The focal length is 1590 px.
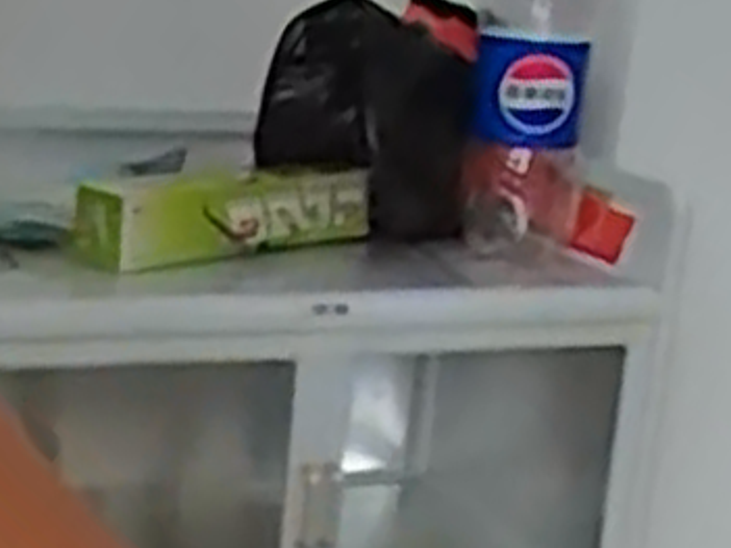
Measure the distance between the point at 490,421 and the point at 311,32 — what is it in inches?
18.17

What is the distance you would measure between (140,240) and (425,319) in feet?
0.796

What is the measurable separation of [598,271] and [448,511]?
37.0 cm

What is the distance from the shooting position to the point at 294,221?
51.96 inches

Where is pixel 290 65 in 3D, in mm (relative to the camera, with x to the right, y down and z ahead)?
(-62, -174, 1329)

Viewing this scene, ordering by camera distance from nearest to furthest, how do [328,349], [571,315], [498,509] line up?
[328,349] < [571,315] < [498,509]

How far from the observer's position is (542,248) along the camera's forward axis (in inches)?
56.26

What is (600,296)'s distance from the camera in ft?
4.357

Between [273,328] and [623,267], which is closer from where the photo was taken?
[273,328]

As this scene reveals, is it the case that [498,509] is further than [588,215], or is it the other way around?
[498,509]

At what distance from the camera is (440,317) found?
128.1 cm

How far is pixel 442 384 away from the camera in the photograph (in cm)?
163.1

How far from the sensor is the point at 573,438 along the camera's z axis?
1.466m

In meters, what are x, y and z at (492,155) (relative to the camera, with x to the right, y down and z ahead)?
(0.104, -0.097, 1.317)

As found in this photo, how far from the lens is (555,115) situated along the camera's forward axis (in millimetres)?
1278

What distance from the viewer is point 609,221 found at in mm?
1400

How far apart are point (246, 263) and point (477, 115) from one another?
224 millimetres

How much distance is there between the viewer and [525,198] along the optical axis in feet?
4.392

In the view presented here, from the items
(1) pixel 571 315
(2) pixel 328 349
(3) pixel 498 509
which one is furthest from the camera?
(3) pixel 498 509

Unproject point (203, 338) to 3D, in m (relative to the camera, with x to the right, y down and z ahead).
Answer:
(-0.128, 0.051, 1.256)

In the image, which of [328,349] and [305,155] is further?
[305,155]

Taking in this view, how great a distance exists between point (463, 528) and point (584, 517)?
191mm

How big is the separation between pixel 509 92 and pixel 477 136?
4.3 centimetres
